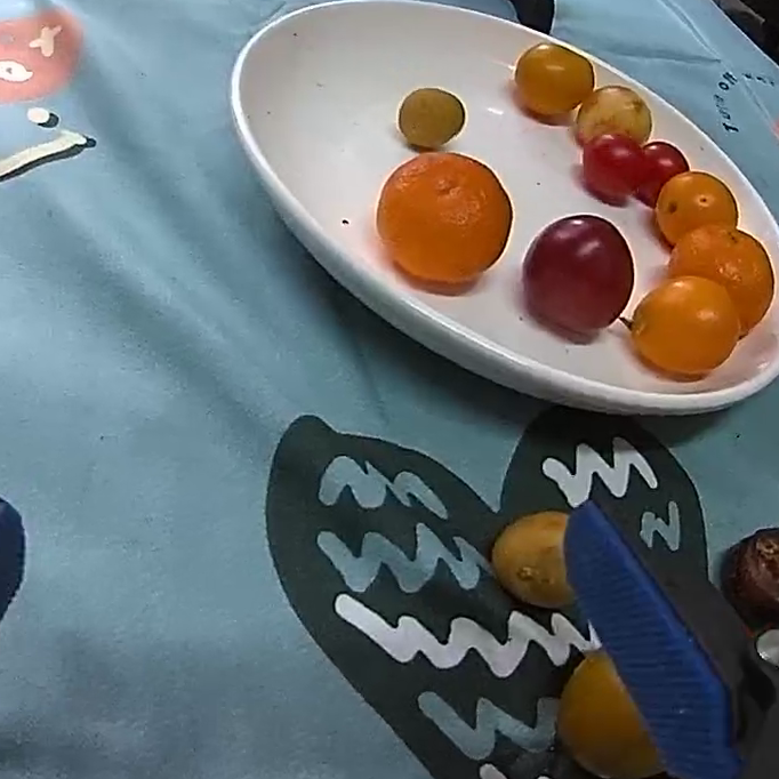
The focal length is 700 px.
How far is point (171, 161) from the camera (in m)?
0.266
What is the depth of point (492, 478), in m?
0.197
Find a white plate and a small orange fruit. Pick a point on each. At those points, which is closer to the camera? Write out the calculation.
White plate: pixel (320, 86), depth ≈ 30.7 cm
Small orange fruit: pixel (447, 209), depth ≈ 21.8 cm
Compare the depths: 21.8 < 30.7
Closer to the camera: small orange fruit
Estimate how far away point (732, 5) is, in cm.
114.1
